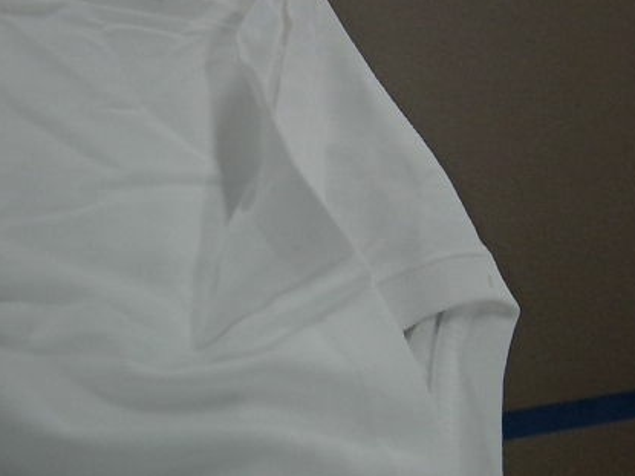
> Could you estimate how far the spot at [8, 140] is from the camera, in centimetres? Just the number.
26.5
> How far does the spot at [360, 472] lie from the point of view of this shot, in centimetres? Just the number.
22.1
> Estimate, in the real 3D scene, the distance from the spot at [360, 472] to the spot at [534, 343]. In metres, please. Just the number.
0.091
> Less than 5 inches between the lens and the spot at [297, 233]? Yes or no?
No
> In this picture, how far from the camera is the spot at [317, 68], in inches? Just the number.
12.4
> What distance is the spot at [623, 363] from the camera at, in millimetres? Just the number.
273
